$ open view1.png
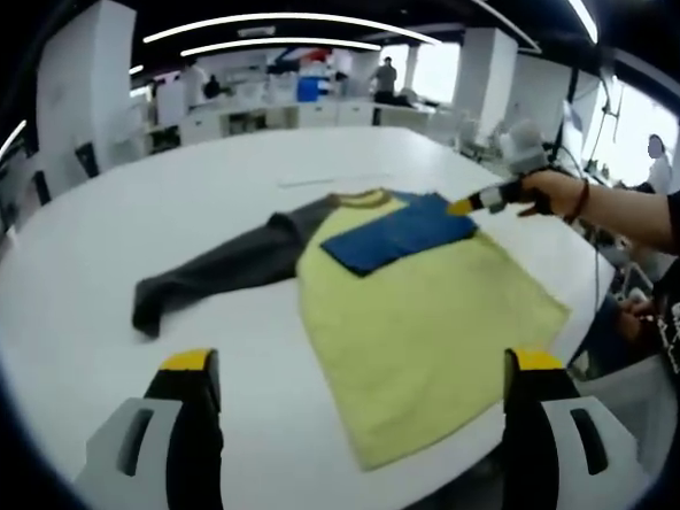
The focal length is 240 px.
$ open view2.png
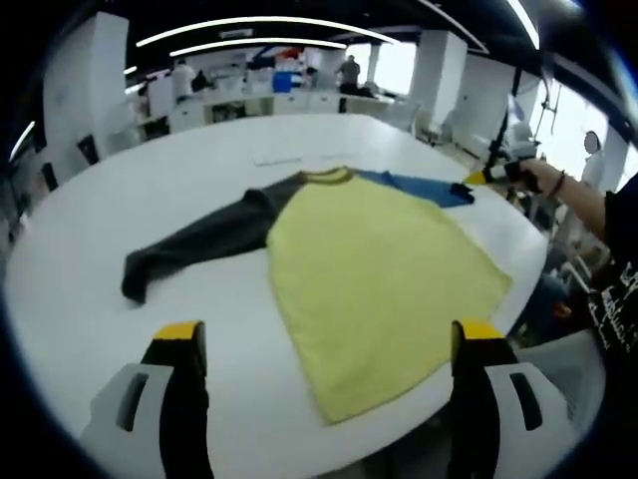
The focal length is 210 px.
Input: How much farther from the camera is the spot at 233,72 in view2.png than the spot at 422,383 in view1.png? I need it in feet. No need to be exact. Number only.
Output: 13
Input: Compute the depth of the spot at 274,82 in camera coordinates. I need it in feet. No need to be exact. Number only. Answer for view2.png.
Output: 6
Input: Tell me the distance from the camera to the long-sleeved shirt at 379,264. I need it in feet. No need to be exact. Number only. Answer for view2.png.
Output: 1
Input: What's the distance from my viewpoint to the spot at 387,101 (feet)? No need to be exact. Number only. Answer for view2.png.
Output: 8
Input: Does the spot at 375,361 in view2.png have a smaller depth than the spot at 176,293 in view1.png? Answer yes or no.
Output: Yes.
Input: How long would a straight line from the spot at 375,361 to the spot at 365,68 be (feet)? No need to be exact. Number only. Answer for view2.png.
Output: 21
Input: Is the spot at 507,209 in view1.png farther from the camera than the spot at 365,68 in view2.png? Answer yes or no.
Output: No.
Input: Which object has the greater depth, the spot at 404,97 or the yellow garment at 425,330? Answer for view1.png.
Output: spot at 404,97
